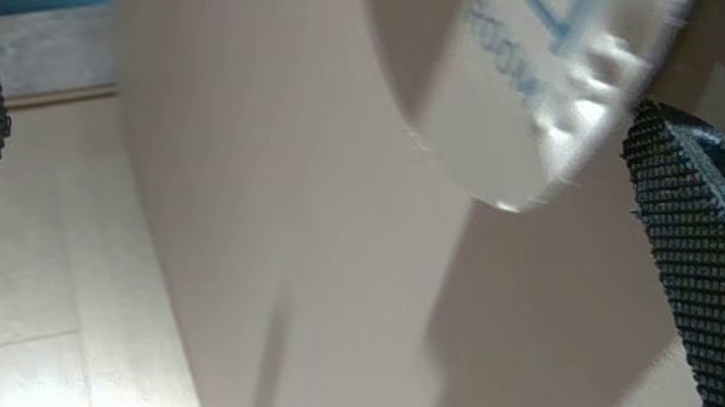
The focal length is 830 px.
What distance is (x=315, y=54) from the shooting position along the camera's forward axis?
1.278ft

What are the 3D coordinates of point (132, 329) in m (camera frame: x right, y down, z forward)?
(-0.308, 0.168, 1.081)

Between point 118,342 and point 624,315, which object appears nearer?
point 624,315

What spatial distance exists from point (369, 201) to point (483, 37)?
215mm

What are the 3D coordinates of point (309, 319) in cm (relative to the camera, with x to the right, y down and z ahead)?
(-3.3, 6.8, 49.3)

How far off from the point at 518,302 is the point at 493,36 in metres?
0.135

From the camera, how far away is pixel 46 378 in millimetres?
1020

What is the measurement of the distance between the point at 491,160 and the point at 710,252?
5.7 centimetres

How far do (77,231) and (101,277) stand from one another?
0.091 m

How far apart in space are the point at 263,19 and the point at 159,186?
0.576 m

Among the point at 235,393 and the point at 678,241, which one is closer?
the point at 678,241

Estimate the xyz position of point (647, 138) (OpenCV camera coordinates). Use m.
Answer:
(0.043, -0.010, 0.134)

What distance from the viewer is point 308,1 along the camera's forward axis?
15.06 inches

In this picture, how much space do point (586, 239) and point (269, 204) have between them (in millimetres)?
314

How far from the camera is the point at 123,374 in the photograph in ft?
3.408

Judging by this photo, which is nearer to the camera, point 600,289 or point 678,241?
point 678,241

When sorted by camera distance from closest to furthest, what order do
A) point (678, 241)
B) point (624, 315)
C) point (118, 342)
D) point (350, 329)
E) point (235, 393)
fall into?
point (678, 241) < point (624, 315) < point (350, 329) < point (235, 393) < point (118, 342)

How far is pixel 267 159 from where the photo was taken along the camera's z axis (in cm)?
50.6

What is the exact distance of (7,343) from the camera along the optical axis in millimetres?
1039

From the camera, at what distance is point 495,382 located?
0.296 metres

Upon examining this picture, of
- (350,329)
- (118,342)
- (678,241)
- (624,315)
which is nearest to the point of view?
(678,241)

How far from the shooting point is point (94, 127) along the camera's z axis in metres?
1.302

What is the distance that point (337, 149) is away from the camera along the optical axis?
39.1cm
